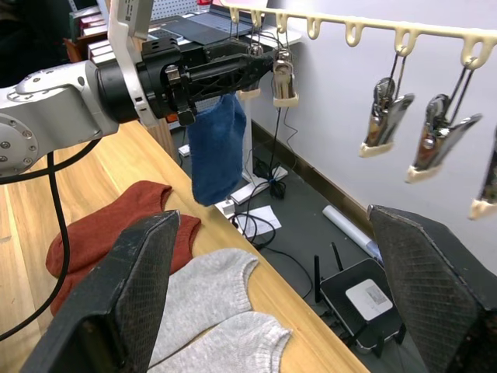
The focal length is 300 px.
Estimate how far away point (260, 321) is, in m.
0.301
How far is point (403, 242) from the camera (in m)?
0.083
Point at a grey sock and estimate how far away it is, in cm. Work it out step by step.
Position in the image: (207, 291)
Edge pixels: (179, 271), (211, 326)
Size in pixels = √((211 - 179)² + (326 - 271)²) = 64 px
Actual size ≈ 7.0 cm
Distance from the camera = focal length · actual size / size in pixels = 300 · 7.0 / 64 = 32.8 cm
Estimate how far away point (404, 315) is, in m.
0.083
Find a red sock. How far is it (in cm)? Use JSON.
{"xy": [94, 235], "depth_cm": 38.1}
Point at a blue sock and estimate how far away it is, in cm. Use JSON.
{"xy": [216, 131], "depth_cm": 34.1}
